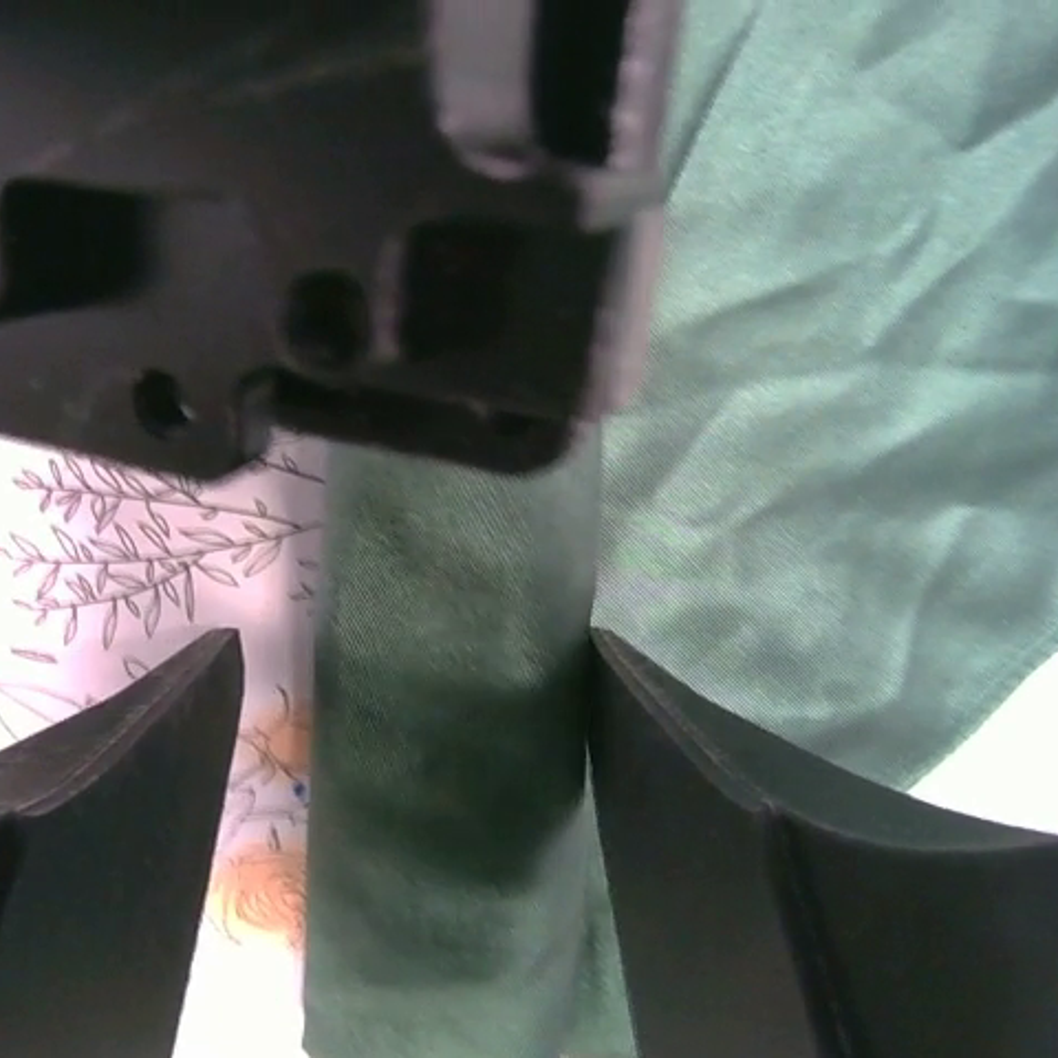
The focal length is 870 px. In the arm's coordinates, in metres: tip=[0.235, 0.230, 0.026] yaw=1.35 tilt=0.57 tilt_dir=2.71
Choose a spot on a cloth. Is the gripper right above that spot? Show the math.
Cloth: at (854, 516)
Where the gripper would land: (409, 650)
Gap right in the image ~ 0.091 m
Gap up in the image ~ 0.016 m
Image right, in the arm's axes = (cos(yaw), sin(yaw)) = (cos(1.35), sin(1.35)) = (0.219, 0.976)
Image up, in the arm's axes = (-sin(yaw), cos(yaw)) = (-0.976, 0.219)
Move = gap right * image right + gap up * image up = 0.091 * (0.219, 0.976) + 0.016 * (-0.976, 0.219) = (0.004, 0.092) m
New position = tip + move = (0.235, 0.230) + (0.004, 0.092) = (0.239, 0.322) m
Length of the move = sqrt(0.004**2 + 0.092**2) = 0.092 m
Lined up (within 0.02 m)? 0.092 >= 0.02, so no
